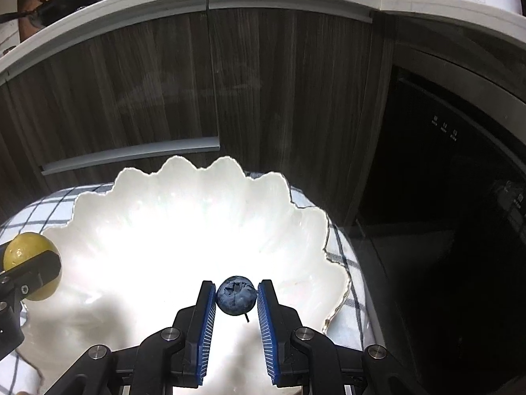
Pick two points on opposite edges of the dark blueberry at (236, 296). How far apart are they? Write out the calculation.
Physical span ≈ 2.0 cm
Edges: (230, 315), (243, 276)
Apparent span = √((243 − 230)² + (315 − 276)²) = 41 px
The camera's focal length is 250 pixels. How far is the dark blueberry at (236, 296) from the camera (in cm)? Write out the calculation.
Depth = focal length × physical span / apparent span = 250 × 2.0 / 41 = 12.2 cm
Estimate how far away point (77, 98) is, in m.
0.456
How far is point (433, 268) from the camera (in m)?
0.355
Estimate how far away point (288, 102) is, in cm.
50.2
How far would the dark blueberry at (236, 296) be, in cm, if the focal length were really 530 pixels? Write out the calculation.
Depth = focal length × physical span / apparent span = 530 × 2.0 / 41 = 25.9 cm
